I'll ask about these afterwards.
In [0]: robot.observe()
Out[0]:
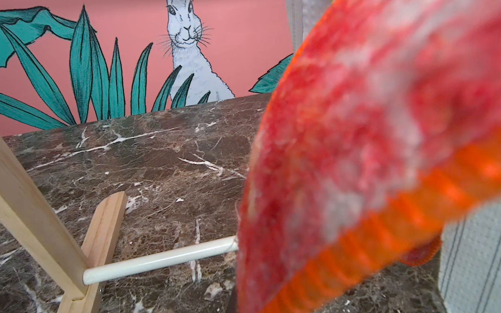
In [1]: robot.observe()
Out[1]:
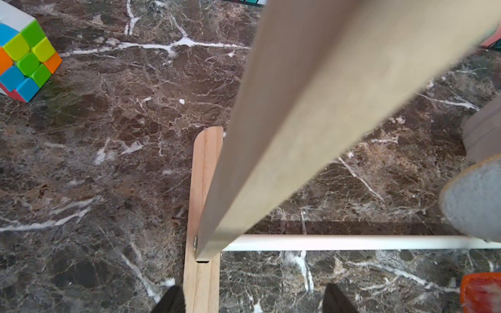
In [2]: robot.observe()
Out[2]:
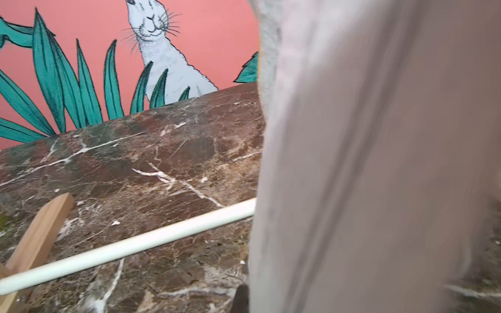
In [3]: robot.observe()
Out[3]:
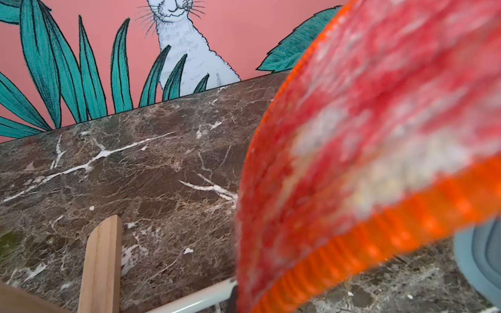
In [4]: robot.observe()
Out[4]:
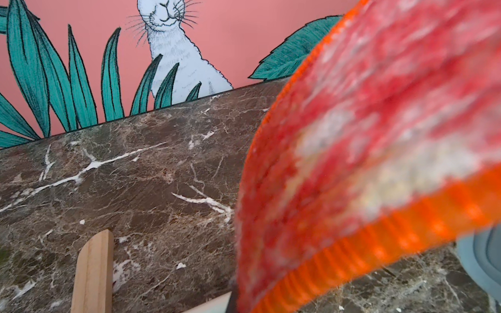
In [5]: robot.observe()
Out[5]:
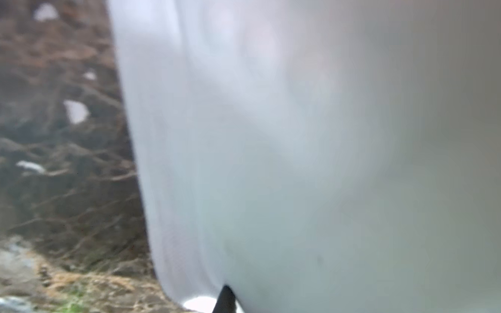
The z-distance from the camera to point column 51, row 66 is 6 centimeters.
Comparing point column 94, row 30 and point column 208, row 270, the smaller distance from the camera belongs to point column 94, row 30.
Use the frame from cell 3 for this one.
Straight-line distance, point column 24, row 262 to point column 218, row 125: 26 centimeters.
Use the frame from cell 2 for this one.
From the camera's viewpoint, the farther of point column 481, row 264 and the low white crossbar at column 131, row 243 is the low white crossbar at column 131, row 243.
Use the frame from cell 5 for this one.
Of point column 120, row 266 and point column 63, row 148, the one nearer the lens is point column 63, row 148.
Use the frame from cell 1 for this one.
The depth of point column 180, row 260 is 22 centimeters.
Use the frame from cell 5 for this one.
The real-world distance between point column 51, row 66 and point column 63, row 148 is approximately 2 centimeters.
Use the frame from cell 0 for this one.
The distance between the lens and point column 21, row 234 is 17 centimeters.
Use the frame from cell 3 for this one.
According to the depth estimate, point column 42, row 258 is 26 centimeters from the camera.
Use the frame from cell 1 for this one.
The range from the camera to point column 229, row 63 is 32 centimeters.
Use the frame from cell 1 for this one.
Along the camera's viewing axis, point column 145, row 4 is 33 centimeters out.
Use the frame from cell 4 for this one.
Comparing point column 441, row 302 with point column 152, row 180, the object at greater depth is point column 152, row 180.
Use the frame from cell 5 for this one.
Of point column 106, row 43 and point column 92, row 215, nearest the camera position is point column 106, row 43.
